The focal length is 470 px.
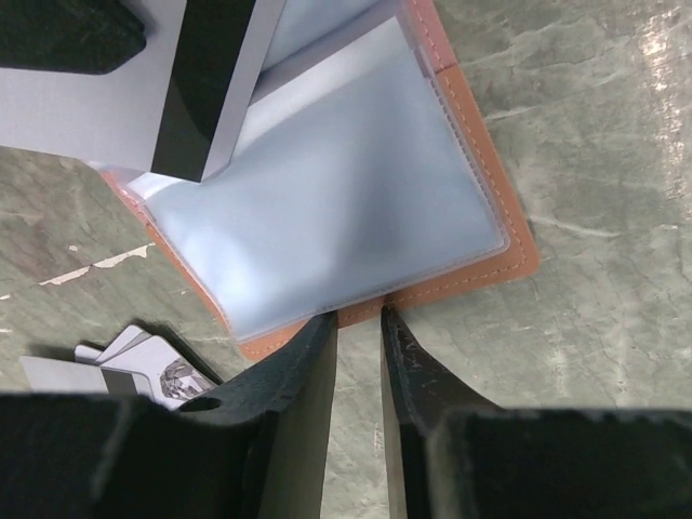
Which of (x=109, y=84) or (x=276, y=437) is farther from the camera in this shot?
(x=109, y=84)

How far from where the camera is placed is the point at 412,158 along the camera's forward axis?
119 millimetres

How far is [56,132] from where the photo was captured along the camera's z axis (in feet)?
0.36

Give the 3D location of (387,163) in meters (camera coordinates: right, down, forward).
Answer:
(0.011, -0.025, 0.121)

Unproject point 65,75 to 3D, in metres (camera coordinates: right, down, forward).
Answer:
(-0.059, -0.039, 0.103)

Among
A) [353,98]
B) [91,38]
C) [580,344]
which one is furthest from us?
[580,344]

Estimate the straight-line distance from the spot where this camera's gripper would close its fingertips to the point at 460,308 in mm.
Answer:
32

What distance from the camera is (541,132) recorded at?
4.43 inches

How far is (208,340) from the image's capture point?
173mm

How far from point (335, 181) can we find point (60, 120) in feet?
0.21

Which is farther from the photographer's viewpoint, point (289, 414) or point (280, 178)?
point (280, 178)

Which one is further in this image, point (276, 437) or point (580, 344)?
point (580, 344)

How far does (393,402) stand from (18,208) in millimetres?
146

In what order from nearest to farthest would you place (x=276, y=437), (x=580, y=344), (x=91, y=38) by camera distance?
(x=276, y=437)
(x=91, y=38)
(x=580, y=344)

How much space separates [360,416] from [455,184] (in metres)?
0.10

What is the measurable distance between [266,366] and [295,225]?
5.1 cm

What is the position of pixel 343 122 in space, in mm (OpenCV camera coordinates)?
(0, -34, 118)

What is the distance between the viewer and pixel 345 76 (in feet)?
0.37

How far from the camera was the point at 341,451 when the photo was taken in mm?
192

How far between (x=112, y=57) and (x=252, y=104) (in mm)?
33

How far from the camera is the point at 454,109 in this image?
0.369 feet

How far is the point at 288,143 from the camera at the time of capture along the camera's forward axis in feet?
0.41

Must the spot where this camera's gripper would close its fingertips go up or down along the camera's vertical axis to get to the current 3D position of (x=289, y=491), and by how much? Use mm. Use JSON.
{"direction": "down", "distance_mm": 17}

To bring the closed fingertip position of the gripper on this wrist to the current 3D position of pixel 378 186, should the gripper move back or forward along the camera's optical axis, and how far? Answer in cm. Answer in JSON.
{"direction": "back", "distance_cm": 2.5}

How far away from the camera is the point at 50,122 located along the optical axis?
4.31 inches

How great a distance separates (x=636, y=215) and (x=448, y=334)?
0.214ft

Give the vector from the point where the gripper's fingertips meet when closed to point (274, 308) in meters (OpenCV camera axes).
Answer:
(-0.027, -0.003, 0.002)
